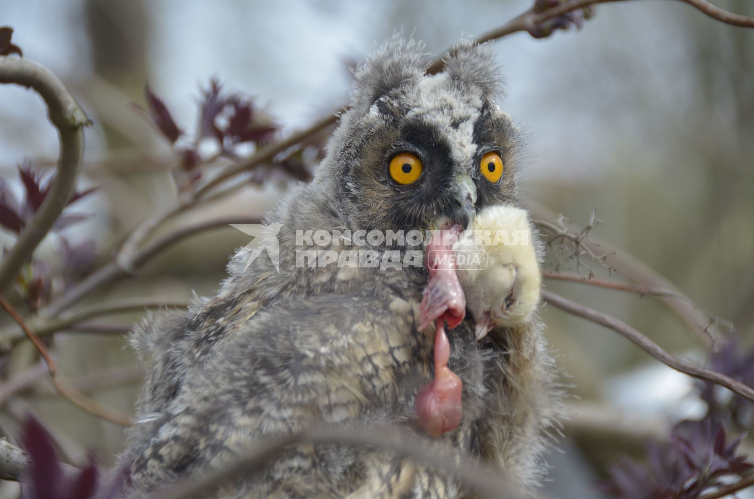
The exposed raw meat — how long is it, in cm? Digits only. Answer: 8
